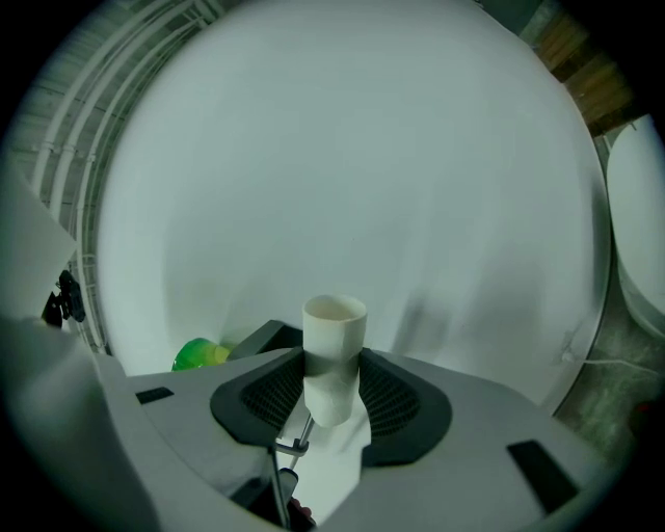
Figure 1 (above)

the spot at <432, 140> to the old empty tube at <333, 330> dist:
24 centimeters.
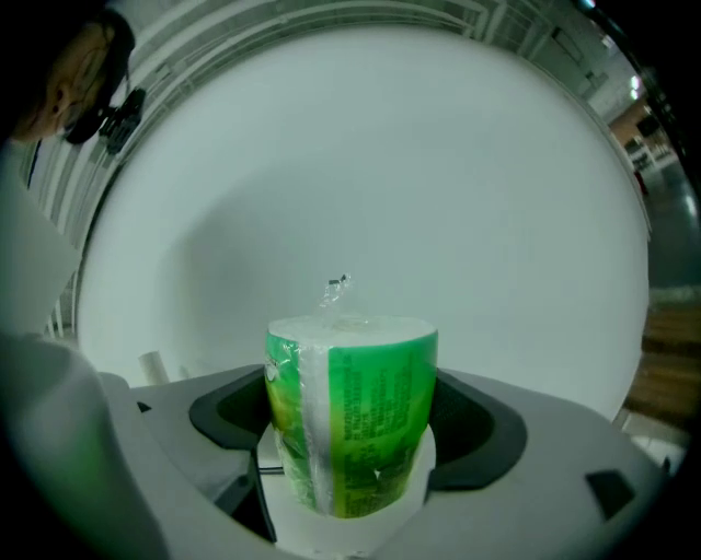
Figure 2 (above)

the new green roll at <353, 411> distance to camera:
5 centimeters.
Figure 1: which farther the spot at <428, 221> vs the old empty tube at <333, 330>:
The spot at <428, 221>.
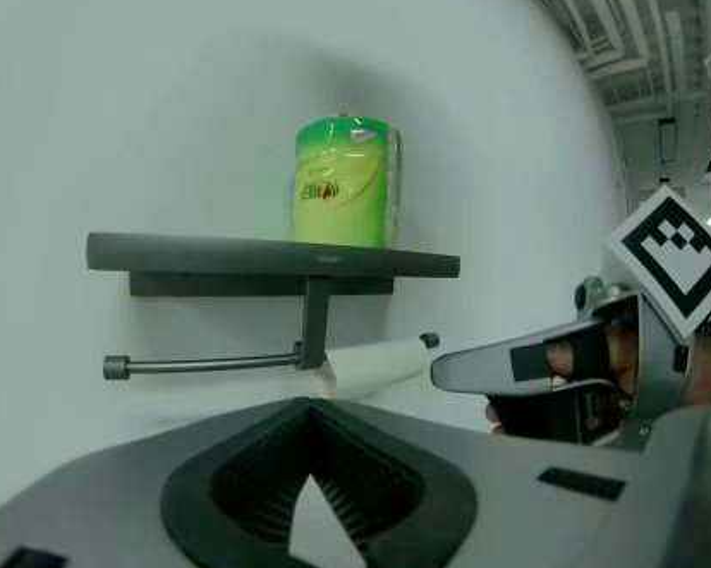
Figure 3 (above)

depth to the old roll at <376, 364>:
21 centimeters.
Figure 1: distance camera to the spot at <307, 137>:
16 centimeters.
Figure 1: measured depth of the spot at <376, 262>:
17 centimeters.
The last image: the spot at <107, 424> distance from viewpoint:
16 centimeters.
